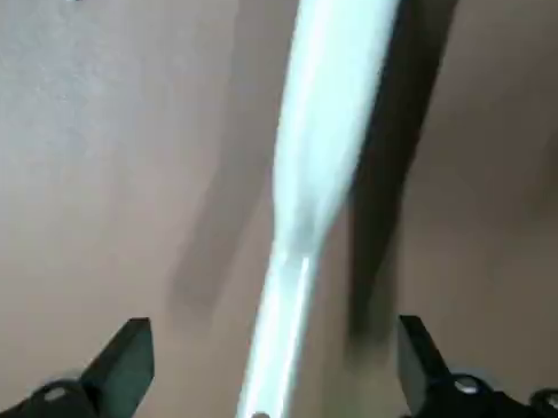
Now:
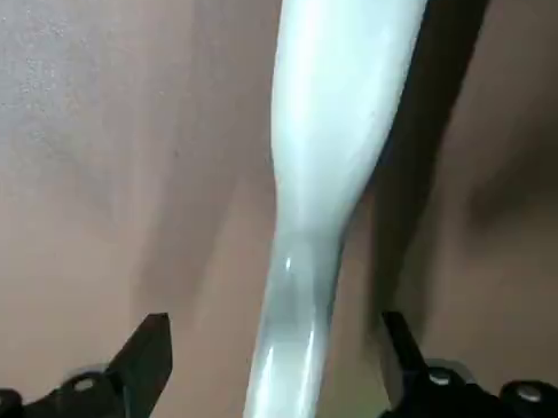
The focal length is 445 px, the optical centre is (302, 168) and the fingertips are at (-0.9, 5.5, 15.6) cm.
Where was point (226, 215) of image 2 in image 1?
[241, 237]
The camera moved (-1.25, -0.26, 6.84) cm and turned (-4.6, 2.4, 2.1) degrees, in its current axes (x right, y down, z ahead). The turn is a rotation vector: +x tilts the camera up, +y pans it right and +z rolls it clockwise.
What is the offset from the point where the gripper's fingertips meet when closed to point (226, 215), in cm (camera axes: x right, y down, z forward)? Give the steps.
Match in image 1: (241, 237)
Lens distortion: small, but there's too little parallax to triangulate reliably
Depth by eye ≈ 20.3 cm
Right of the camera = (x - centre x) * depth / focal length = (226 - 302) * 20.3 / 445 = -3.5 cm
Down from the camera = (y - centre y) * depth / focal length = (215 - 168) * 20.3 / 445 = 2.1 cm
From the fingertips = (right, down, depth) - fingertips = (-3.5, 2.1, 20.3) - (-0.9, 5.5, 15.6) = (-2.6, -3.4, 4.7) cm
Between the fingers? no
